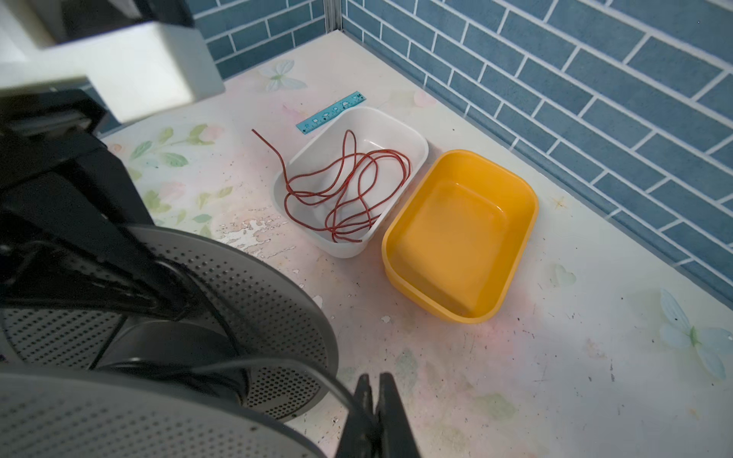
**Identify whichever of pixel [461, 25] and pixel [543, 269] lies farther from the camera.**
Pixel [461, 25]

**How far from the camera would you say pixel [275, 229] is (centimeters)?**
About 41 centimeters

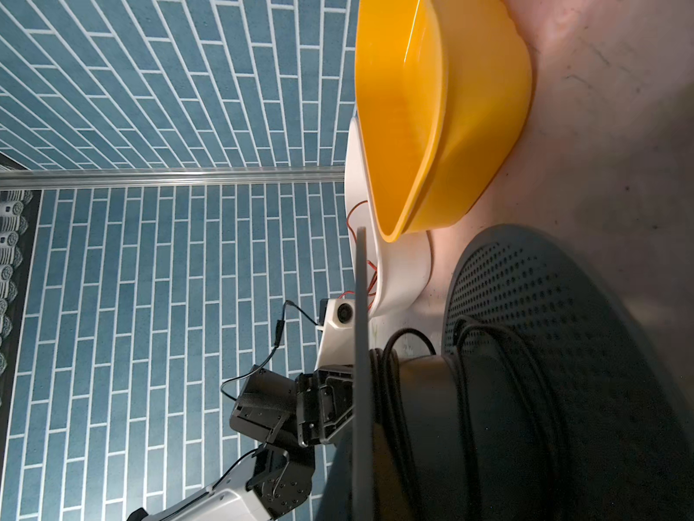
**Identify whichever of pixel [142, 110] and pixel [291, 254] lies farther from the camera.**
Pixel [291, 254]

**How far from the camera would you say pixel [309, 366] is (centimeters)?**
About 77 centimeters

